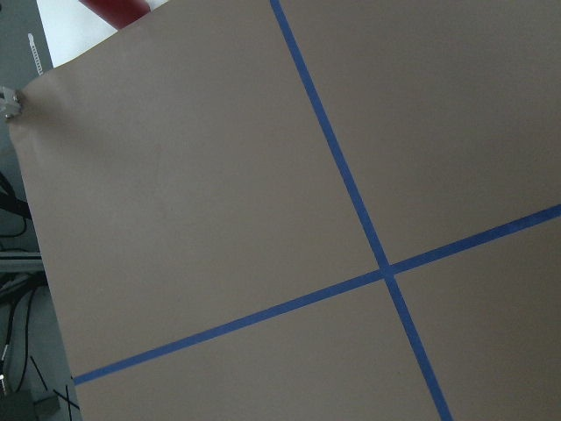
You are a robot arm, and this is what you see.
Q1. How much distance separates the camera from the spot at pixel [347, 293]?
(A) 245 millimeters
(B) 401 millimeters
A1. (B) 401 millimeters

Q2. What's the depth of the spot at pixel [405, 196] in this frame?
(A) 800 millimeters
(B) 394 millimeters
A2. (B) 394 millimeters

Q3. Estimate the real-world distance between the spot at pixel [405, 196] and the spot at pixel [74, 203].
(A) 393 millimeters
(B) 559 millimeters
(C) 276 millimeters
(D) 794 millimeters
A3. (A) 393 millimeters

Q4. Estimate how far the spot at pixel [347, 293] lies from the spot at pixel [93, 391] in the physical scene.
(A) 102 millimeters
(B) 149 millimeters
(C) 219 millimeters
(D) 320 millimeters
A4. (D) 320 millimeters

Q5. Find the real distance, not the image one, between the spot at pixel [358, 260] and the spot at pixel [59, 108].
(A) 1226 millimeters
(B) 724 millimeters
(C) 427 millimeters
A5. (C) 427 millimeters

